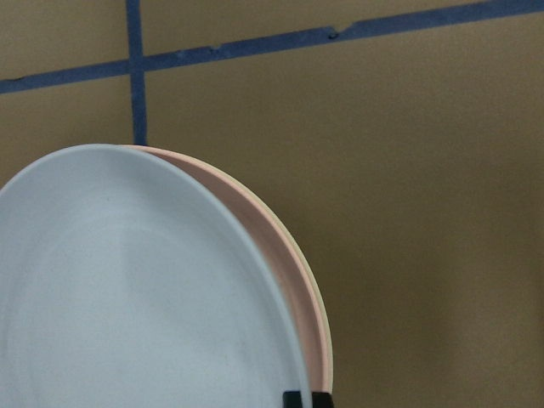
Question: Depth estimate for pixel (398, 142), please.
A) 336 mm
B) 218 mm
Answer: B) 218 mm

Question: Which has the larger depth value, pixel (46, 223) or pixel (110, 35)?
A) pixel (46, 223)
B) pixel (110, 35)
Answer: B) pixel (110, 35)

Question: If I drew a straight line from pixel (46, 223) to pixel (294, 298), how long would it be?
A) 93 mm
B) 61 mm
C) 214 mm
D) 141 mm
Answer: D) 141 mm

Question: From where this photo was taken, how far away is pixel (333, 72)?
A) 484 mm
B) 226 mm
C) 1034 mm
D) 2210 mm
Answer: B) 226 mm

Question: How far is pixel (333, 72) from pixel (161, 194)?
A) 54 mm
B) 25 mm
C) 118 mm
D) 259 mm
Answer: C) 118 mm

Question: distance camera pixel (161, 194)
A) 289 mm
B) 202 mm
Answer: B) 202 mm

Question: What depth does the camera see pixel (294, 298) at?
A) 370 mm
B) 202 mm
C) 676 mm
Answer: B) 202 mm

